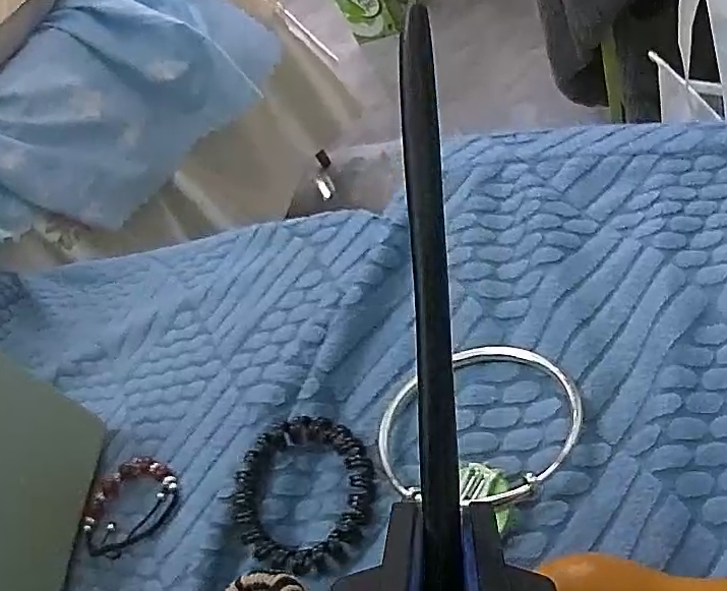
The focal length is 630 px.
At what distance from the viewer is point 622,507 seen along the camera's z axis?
161mm

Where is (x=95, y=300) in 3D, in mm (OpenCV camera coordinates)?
(-177, 0, 385)

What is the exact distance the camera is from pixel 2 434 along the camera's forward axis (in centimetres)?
23.2

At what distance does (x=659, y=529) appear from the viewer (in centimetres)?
15.3

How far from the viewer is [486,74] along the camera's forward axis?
1106mm

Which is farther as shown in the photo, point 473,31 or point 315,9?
point 315,9

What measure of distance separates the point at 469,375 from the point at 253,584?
10.1cm

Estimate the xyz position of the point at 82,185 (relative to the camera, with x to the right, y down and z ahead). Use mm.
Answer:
(-268, -108, 547)

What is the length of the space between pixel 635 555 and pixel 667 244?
114 millimetres

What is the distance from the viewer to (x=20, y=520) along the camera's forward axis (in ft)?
0.75

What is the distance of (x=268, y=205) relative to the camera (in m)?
0.85

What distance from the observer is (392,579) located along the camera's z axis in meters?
0.09

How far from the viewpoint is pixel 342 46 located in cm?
144.8

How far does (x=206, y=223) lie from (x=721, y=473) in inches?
25.49

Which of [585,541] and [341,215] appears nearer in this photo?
[585,541]

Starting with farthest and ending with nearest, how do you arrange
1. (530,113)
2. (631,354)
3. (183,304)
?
(530,113)
(183,304)
(631,354)

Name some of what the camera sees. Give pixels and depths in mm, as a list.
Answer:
- long black hair stick [426, 240]: 104 mm

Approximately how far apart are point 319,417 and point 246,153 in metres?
0.65
